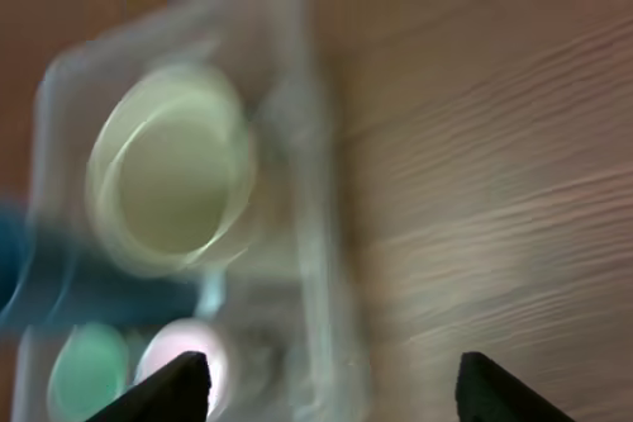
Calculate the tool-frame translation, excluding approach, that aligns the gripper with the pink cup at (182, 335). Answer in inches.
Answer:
Left 4in / down 5in.
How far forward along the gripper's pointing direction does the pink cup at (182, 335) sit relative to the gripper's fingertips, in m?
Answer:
Roughly 0.18m.
